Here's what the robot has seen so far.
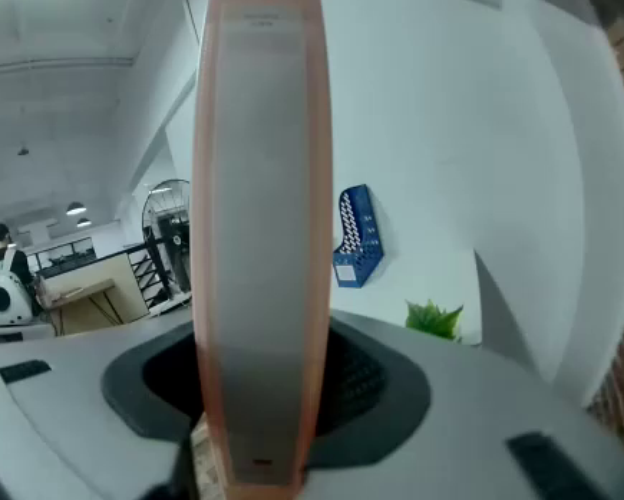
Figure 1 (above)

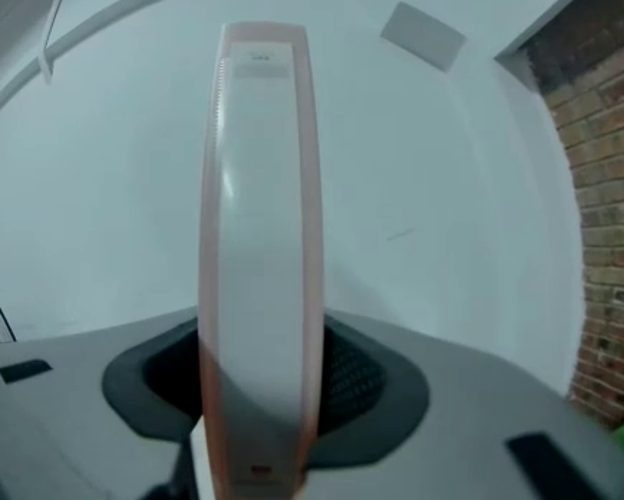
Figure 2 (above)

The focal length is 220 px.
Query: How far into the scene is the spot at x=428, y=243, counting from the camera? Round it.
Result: Approximately 55 centimeters
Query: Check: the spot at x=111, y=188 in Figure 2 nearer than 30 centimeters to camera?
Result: No
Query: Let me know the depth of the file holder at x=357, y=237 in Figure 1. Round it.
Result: Approximately 90 centimeters
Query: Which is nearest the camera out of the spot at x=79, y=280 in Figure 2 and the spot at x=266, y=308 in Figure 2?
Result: The spot at x=266, y=308 in Figure 2
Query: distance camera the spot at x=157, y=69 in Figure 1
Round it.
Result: Approximately 129 centimeters
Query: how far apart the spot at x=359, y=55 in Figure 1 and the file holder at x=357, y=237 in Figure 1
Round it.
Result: Approximately 72 centimeters
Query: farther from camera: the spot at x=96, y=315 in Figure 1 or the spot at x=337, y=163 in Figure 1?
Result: The spot at x=96, y=315 in Figure 1
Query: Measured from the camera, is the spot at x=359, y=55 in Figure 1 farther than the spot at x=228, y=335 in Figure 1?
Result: Yes
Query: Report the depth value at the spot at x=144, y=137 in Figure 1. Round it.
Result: Approximately 188 centimeters
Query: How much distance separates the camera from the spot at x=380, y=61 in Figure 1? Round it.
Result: Approximately 60 centimeters
